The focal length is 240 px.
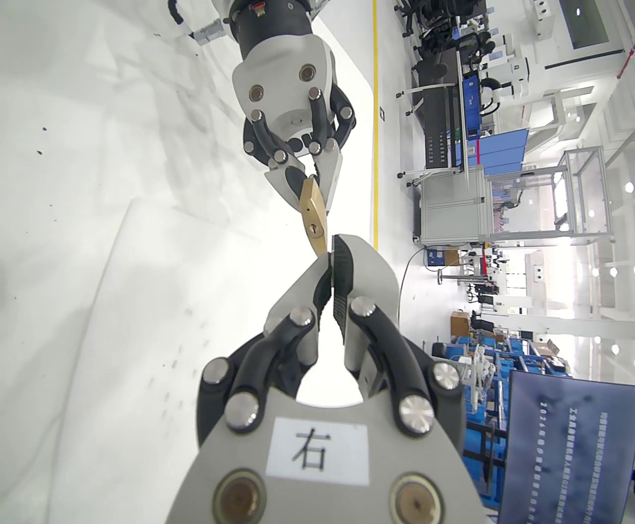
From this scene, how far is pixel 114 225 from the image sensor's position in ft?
0.63

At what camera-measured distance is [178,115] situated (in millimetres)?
236

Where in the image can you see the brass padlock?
(312, 222)

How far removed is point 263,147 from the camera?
18.5 centimetres

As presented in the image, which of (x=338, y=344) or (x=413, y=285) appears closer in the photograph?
(x=338, y=344)

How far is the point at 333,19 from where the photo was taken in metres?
1.70

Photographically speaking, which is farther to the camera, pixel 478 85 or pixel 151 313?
pixel 478 85

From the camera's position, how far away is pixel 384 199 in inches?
92.08

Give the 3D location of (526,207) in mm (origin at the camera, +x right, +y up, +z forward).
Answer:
(2378, 465, 2628)

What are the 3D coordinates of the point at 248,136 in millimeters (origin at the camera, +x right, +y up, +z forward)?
(-61, 95, 196)

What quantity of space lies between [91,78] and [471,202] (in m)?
3.21

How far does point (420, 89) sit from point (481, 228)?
170.5cm

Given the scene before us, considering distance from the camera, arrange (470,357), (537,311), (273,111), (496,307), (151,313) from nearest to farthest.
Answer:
(273,111)
(151,313)
(470,357)
(537,311)
(496,307)

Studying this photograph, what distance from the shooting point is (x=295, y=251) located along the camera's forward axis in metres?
0.36

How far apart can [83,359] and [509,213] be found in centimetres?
356.4

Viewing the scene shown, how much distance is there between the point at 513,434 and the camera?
157.9 cm

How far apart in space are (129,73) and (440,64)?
3.81m

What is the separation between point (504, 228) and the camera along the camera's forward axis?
271.7 centimetres
